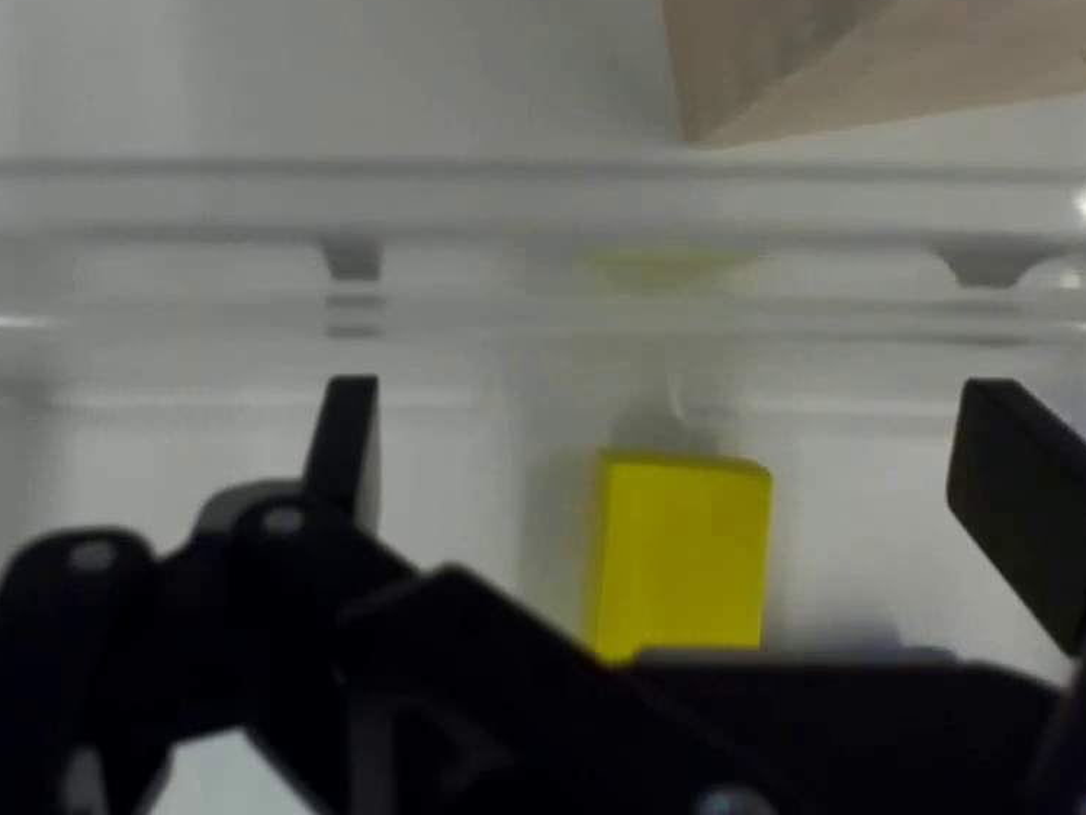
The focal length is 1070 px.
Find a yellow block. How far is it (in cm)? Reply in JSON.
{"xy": [684, 554], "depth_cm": 19.2}
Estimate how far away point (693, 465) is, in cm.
19.6
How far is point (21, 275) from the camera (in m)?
0.201
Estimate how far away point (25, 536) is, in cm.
20.0
